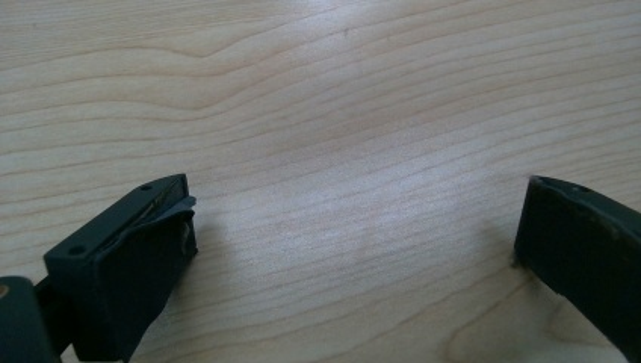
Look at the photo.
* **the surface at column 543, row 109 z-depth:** 11 cm
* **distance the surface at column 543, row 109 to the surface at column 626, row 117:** 3 cm
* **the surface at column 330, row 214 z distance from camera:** 10 cm
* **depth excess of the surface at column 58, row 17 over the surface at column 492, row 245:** 3 cm
